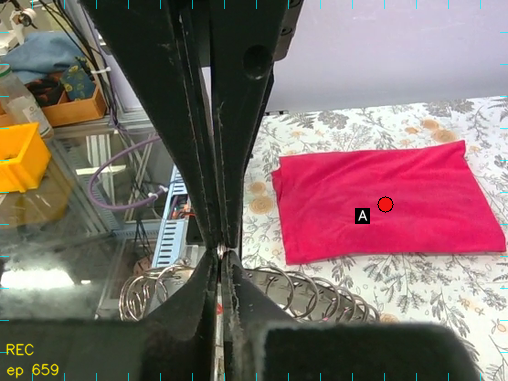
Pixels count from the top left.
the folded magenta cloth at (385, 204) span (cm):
29.8
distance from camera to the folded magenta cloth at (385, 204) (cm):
52.6
